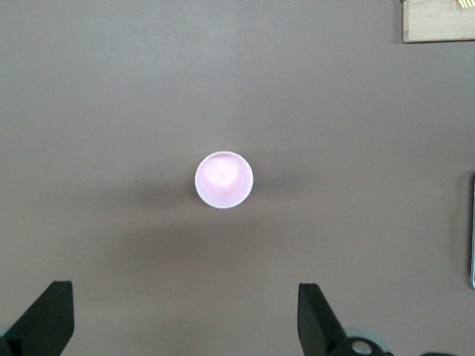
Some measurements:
How far do the arm's fingertips sit from the pink cup at <224, 178> (centimeters)? Round it. Say it as you would aloud.
=> forty centimetres
